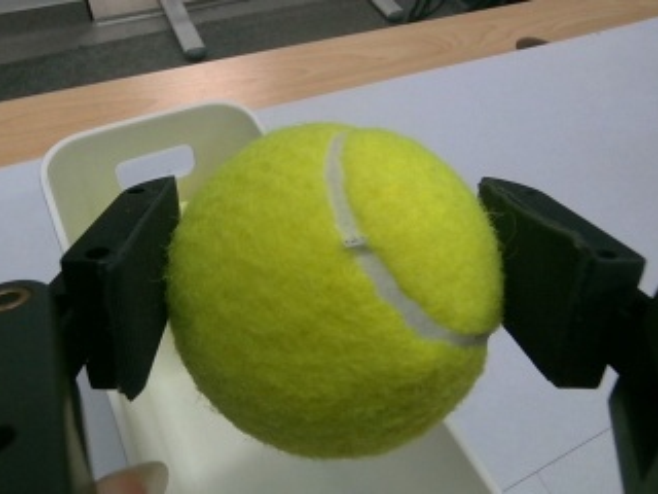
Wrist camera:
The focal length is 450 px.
The width across the yellow-green tennis ball at <336, 268> works out to 65 millimetres.
The distance between the lens and the yellow-green tennis ball at <336, 268> is 72 millimetres.
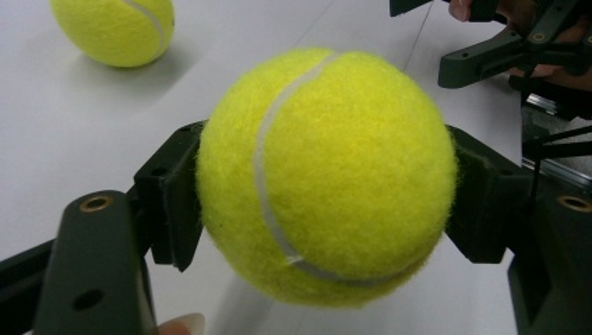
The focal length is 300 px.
The width across the tennis ball at <326, 161> works out to 66 millimetres.
The distance between the lens and the tennis ball at <326, 161> is 65 millimetres.
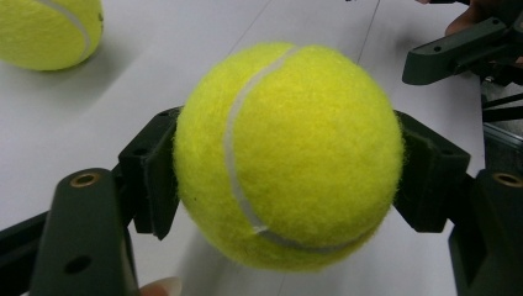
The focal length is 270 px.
The distance between the lens and the tennis ball at <288, 152> is 65 millimetres.
